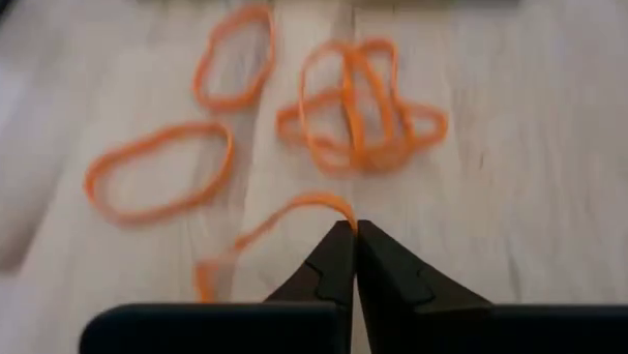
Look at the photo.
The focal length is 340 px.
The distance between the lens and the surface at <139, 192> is 157 millimetres.
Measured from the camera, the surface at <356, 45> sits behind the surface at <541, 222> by 49 millimetres.
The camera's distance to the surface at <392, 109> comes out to 162 millimetres.
